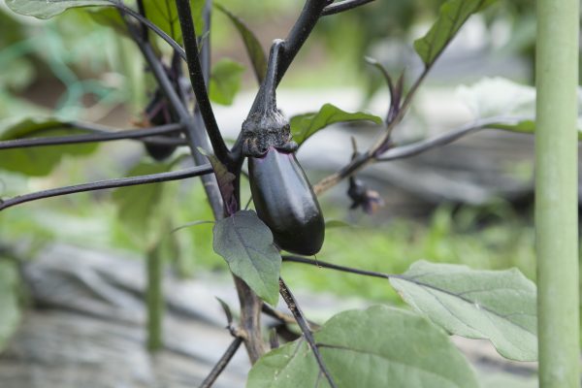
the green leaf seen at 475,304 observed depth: 81.7 centimeters.
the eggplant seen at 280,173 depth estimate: 71.6 centimeters.
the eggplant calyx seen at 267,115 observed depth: 72.5 centimeters.
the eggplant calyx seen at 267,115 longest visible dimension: 8.5 centimeters.
